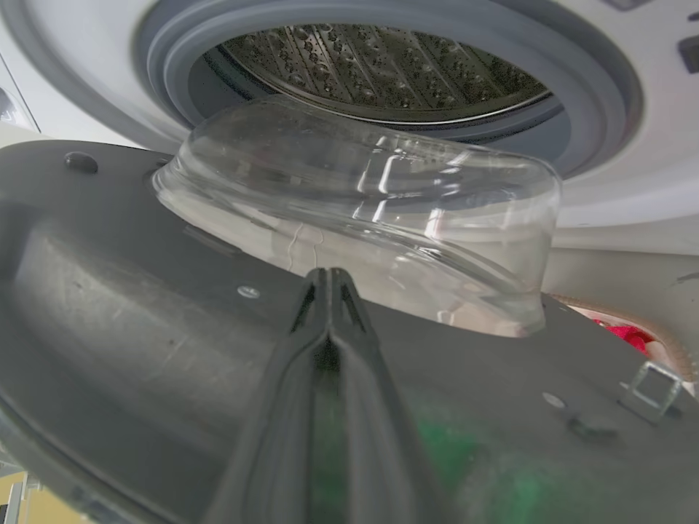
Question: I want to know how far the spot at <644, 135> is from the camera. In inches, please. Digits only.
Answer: 9.2

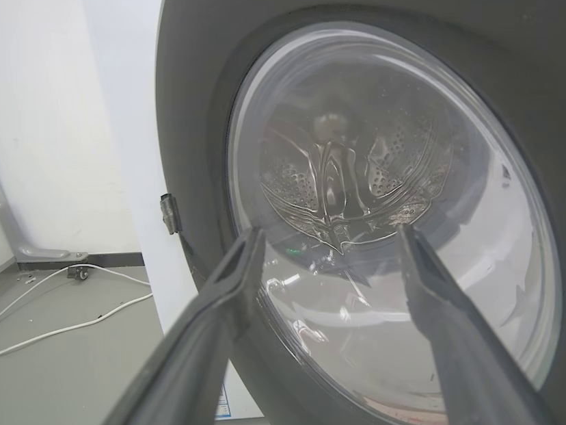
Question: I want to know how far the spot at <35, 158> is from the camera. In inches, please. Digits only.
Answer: 42.0

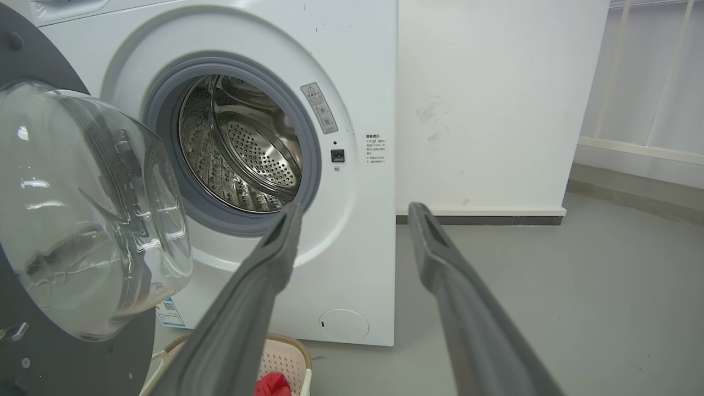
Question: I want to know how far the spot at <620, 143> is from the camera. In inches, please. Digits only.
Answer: 49.3

